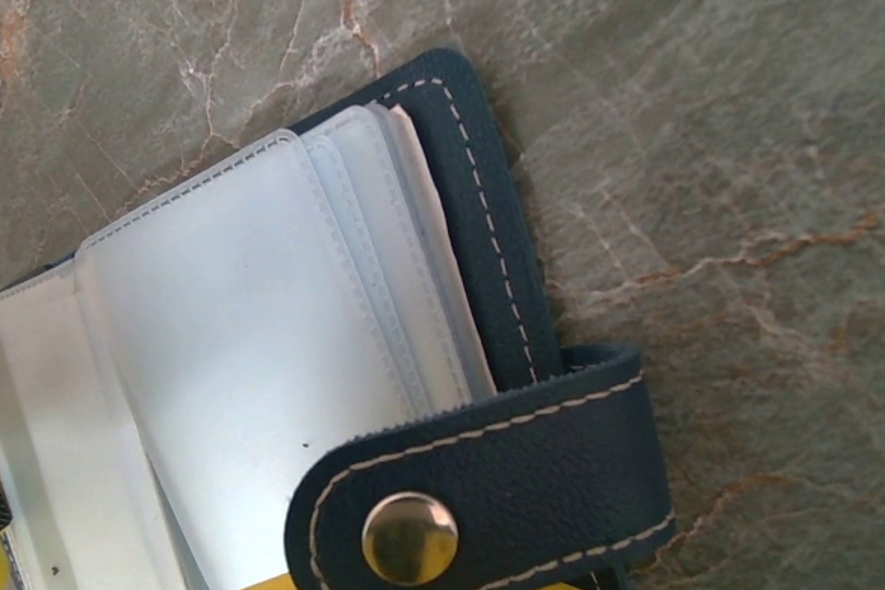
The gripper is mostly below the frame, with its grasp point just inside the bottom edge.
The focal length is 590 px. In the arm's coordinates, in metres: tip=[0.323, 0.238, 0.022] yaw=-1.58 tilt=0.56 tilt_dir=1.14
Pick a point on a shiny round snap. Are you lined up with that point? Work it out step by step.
Shiny round snap: pixel (410, 539)
Spot straight below the gripper: (430, 552)
Offset right in the picture ≈ 0.016 m (measured in the arm's xy plane; from this camera angle, the point appears left of the landing spot)
Offset up in the picture ≈ 0.024 m
Picture right, in the arm's axes = (cos(yaw), sin(yaw)) = (cos(-1.58), sin(-1.58)) = (-0.009, -1.000)
Picture up, in the arm's axes = (-sin(yaw), cos(yaw)) = (1.000, -0.009)
Move = offset right × picture right + offset up × picture up = 0.016 × (-0.009, -1.000) + 0.024 × (1.000, -0.009) = (0.024, -0.016) m
Goal = tip + move = (0.323, 0.238) + (0.024, -0.016) = (0.347, 0.222) m
Distance to move = √(0.024² + (-0.016)²) = 0.029 m
Lined up (within 0.02 m)? 0.029 ≥ 0.02, so no
